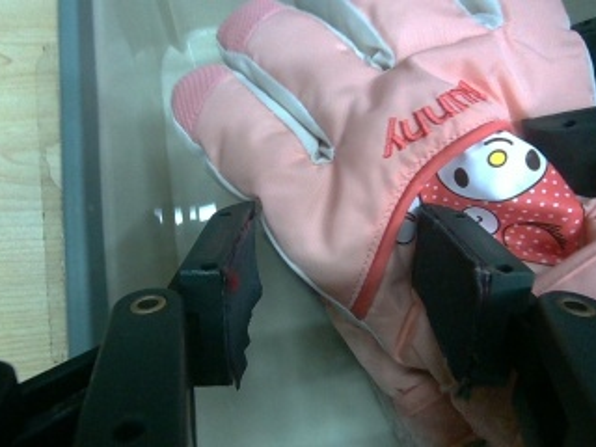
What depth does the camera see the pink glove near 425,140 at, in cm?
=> 9.4 centimetres.
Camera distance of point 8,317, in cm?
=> 16.0 centimetres.
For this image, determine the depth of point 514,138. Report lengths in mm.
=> 99 millimetres.
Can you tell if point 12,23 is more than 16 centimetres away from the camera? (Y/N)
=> Y.
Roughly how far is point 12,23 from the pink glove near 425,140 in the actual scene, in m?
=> 0.213 metres.
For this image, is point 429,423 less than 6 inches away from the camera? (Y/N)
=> Y.
